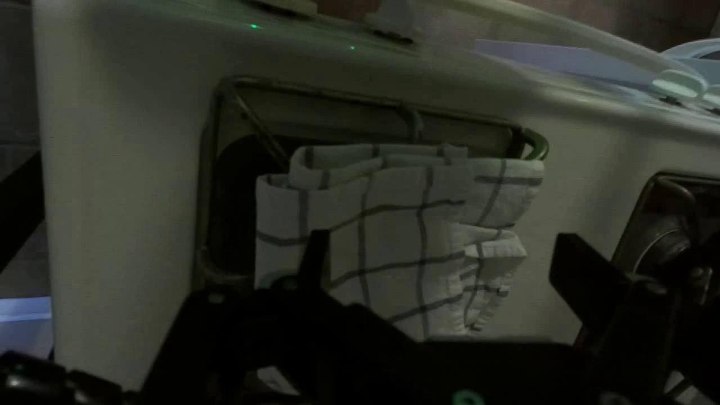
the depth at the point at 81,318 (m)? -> 0.241 metres.
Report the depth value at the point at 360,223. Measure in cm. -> 22.1 centimetres.
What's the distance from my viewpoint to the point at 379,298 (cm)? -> 24.4 centimetres.
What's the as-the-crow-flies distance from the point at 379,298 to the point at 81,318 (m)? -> 0.175 metres.
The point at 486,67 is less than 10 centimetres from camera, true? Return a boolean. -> False
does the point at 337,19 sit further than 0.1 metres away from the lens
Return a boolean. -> True
